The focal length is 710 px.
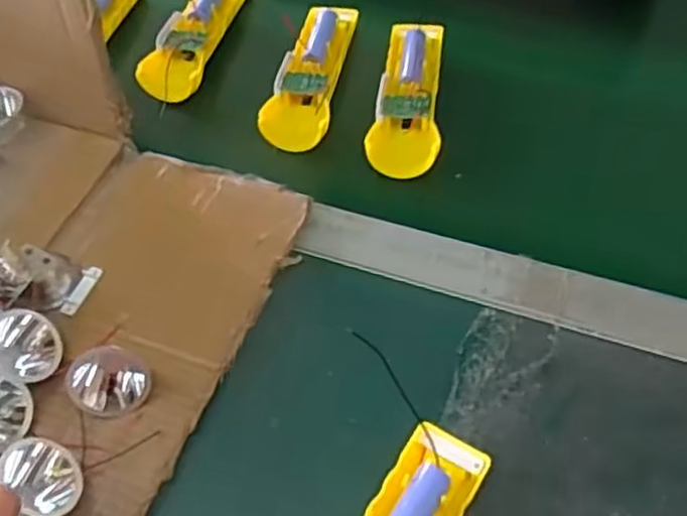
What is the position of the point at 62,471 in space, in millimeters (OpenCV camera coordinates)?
(-146, 111, 373)

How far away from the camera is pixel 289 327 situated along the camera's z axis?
17.53 inches

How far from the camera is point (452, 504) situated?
36.0 cm

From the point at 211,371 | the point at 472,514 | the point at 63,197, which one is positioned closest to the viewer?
the point at 472,514

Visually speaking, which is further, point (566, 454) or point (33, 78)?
point (33, 78)

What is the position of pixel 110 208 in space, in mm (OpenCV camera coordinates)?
(-164, -35, 501)

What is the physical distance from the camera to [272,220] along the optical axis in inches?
18.95

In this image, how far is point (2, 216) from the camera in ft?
1.635

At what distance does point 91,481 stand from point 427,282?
0.753 feet

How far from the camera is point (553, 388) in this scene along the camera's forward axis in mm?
407

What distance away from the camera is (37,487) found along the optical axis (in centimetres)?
37.6

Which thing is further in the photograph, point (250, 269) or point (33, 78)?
point (33, 78)

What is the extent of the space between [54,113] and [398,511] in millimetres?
381

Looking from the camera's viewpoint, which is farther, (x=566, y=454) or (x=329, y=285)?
(x=329, y=285)

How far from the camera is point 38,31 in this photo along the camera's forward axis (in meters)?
0.490

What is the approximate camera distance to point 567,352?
420 millimetres

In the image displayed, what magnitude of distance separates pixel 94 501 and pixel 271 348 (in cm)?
12.9

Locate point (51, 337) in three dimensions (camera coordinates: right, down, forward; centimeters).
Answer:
(-17.2, 4.7, 42.2)

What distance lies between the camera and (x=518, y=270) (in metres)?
0.455

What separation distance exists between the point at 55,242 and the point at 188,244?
0.297 feet

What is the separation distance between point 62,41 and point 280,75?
0.157 meters

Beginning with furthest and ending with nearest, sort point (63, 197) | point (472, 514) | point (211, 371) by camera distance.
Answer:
point (63, 197) → point (211, 371) → point (472, 514)

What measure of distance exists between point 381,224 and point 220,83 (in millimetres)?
242
